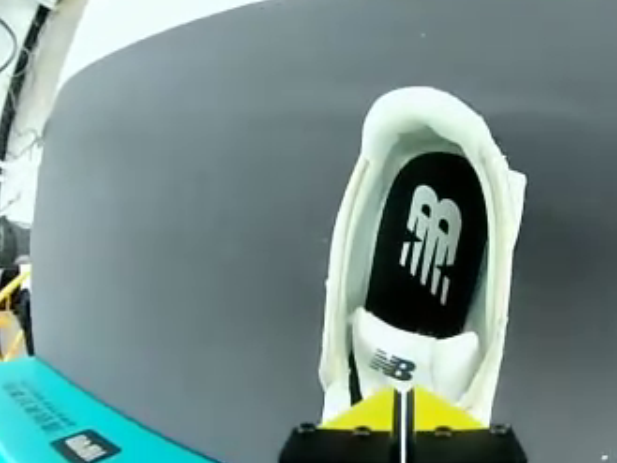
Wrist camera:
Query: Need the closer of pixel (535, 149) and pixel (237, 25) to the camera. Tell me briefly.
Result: From the camera's viewpoint, the closer of pixel (535, 149) and pixel (237, 25) is pixel (535, 149).
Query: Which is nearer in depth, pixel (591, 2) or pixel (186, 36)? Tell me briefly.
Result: Measured from the camera, the closer of pixel (591, 2) and pixel (186, 36) is pixel (591, 2).
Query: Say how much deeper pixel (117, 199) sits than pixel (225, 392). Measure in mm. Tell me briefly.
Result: From the camera, pixel (117, 199) is more distant than pixel (225, 392) by 74 mm.
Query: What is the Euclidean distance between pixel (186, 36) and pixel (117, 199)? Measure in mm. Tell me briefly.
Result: As the crow flies, pixel (186, 36) to pixel (117, 199) is 176 mm.
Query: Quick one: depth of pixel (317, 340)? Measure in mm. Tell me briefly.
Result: The camera is separated from pixel (317, 340) by 268 mm.
